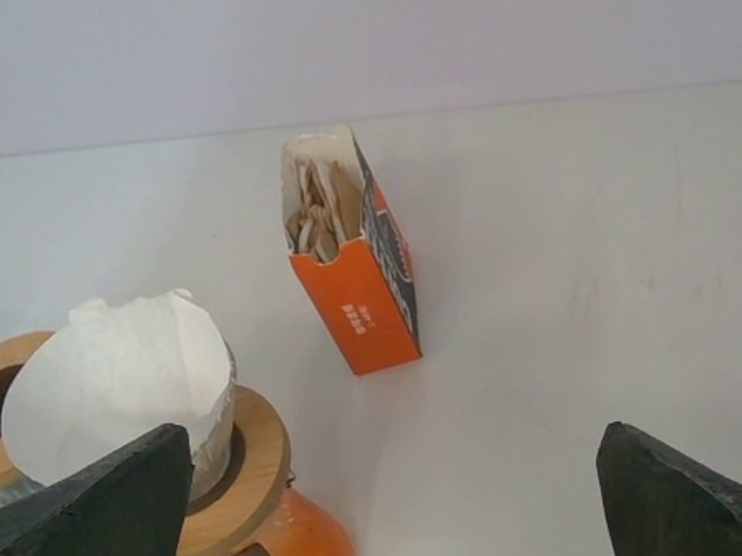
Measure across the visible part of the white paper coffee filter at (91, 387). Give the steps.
True size ~ 10.1 cm
Opposite edges: (4, 405), (229, 361)
Apparent size = sqrt((229 - 4)**2 + (405 - 361)**2) = 229 px
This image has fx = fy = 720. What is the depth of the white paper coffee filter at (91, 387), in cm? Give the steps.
Depth = focal length * true size / apparent size = 720 * 10.1 / 229 = 31.8 cm
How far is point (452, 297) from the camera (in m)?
0.576
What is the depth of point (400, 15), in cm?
67.9
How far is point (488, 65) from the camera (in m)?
0.703
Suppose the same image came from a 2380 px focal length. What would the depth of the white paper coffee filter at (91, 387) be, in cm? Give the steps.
Depth = focal length * true size / apparent size = 2380 * 10.1 / 229 = 105.0 cm
